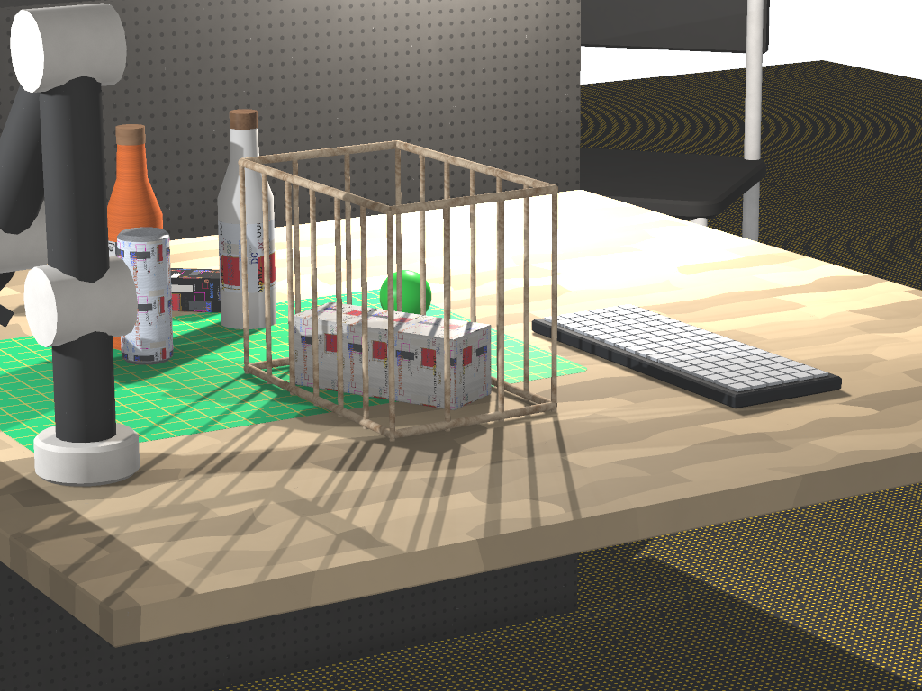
distance camera the box @ (410,355)
2.56 meters.
distance camera the keyboard @ (688,356)
2.67 meters.
distance camera the can @ (151,295)
2.70 meters.
distance camera the surface at (550,157)
3.59 meters.
distance camera the surface at (434,336)
2.54 meters.
distance camera the bottle @ (230,230)
2.84 meters.
Compute the depth of the surface at (257,166) in camera coordinates.
2.60 meters.
